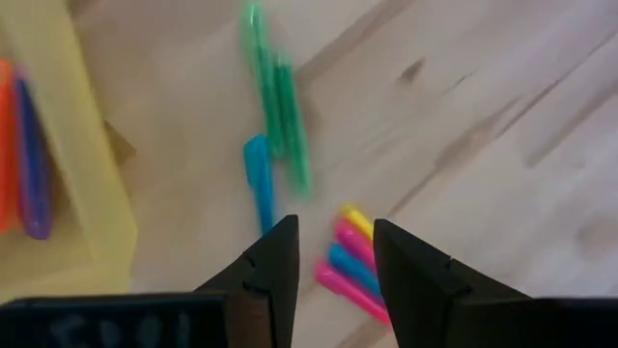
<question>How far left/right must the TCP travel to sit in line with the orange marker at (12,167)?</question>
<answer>left 16.3 centimetres</answer>
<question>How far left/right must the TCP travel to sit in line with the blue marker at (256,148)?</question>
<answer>left 4.4 centimetres</answer>
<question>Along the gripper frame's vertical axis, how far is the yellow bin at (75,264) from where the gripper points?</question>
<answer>down 5.3 centimetres</answer>
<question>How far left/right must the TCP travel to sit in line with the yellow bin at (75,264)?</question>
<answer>left 14.7 centimetres</answer>
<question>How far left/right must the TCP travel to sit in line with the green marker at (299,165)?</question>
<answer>left 1.8 centimetres</answer>
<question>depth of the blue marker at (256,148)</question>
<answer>roughly 19.0 centimetres</answer>
